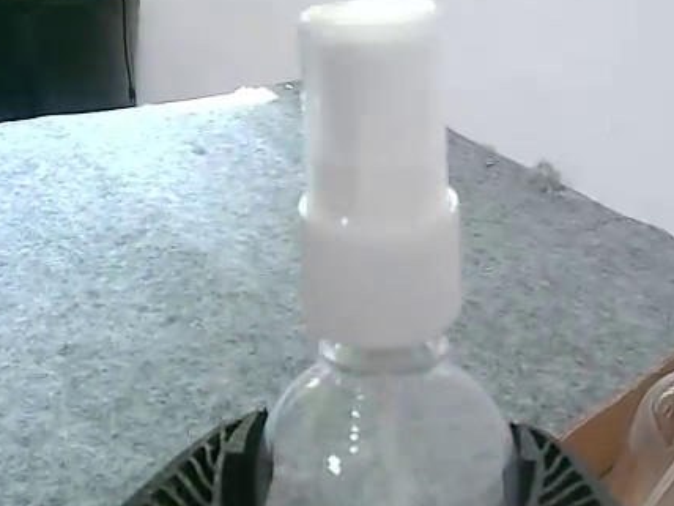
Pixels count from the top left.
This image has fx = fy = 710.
| extra camera distance point x=111, y=54 compared to point x=370, y=426 (centimetres) | 118.8 |
| camera depth of point x=454, y=172 (centimetres) | 56.1 |
| front-most of point x=37, y=297, point x=151, y=431 | point x=151, y=431 |
| point x=386, y=344 camera depth (centimetres) | 10.4 |
| point x=432, y=3 depth (centimetres) | 63.4 |
| point-to-point distance point x=386, y=344–point x=432, y=3 (centimetres) | 58.3 |
